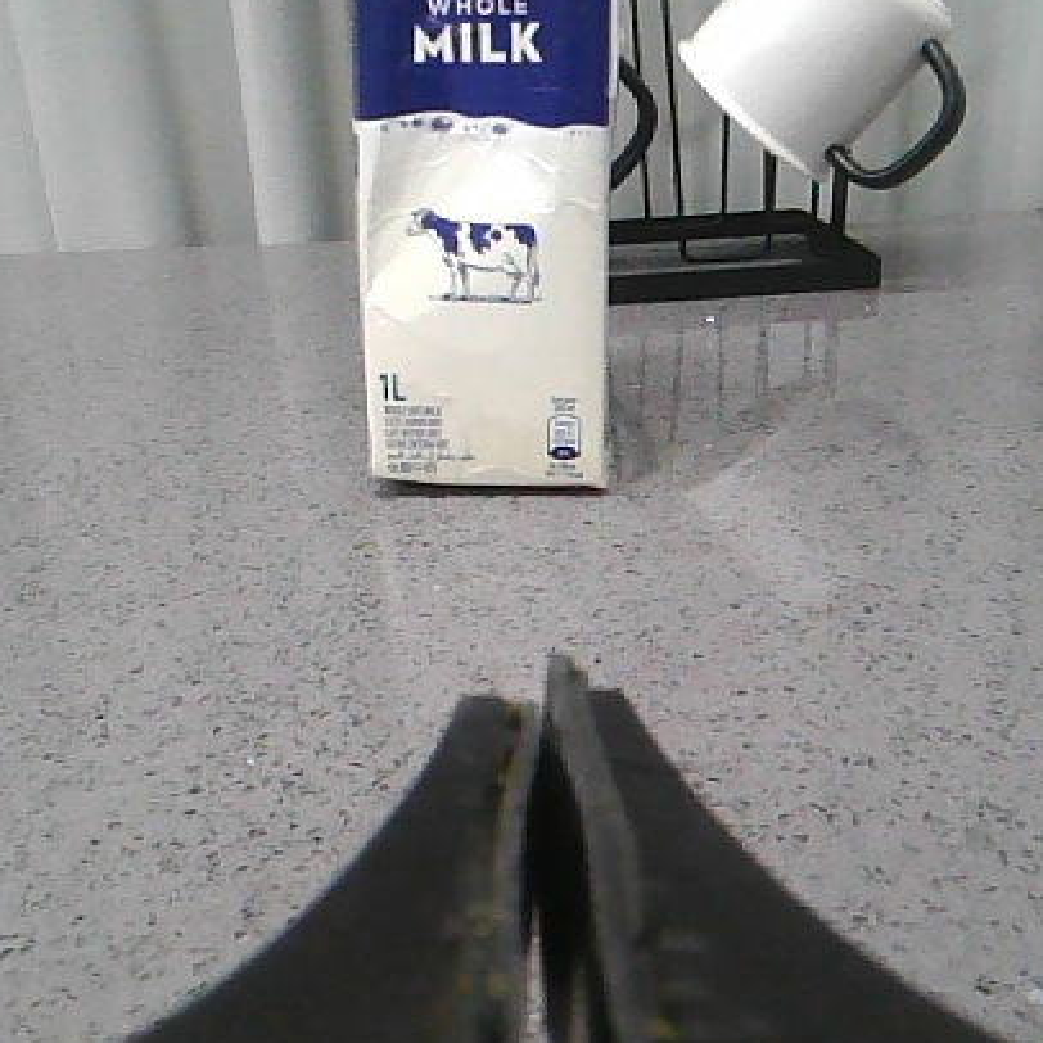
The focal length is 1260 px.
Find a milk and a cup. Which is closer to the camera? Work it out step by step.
Milk: pixel (486, 52), depth ≈ 34.2 cm
Cup: pixel (828, 21), depth ≈ 52.9 cm
Compare the depths: 34.2 < 52.9
Closer: milk
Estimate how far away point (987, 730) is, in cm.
26.8
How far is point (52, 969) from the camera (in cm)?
21.5
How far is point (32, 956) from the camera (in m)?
0.219
